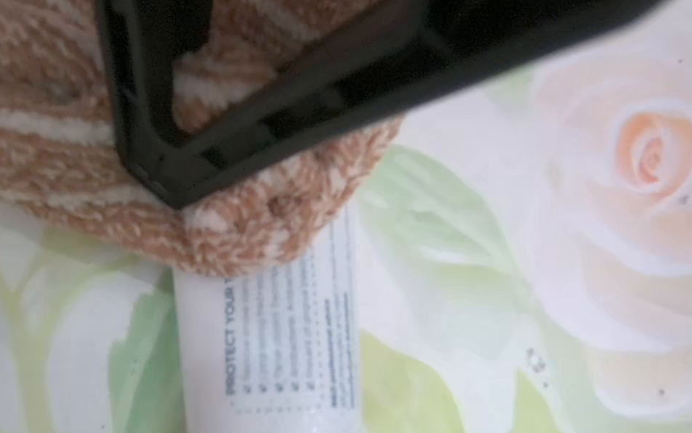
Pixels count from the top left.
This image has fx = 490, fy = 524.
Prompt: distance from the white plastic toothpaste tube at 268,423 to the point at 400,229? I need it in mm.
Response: 58 millimetres

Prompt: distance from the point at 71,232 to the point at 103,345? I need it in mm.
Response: 24 millimetres

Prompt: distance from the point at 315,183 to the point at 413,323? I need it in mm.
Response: 44 millimetres

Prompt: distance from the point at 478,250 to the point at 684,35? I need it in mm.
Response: 101 millimetres

